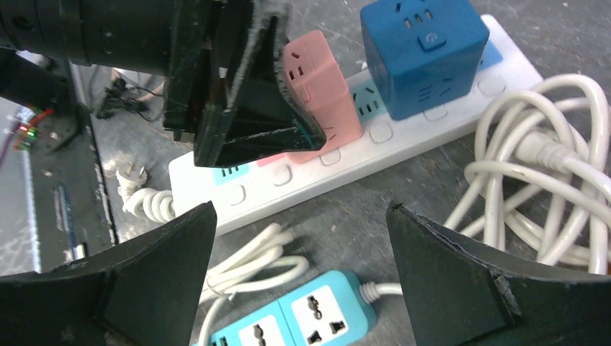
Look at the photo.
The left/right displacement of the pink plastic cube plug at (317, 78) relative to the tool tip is 10 mm to the right.
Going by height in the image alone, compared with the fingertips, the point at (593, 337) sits lower.
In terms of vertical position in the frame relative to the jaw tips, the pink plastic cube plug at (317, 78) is further up.
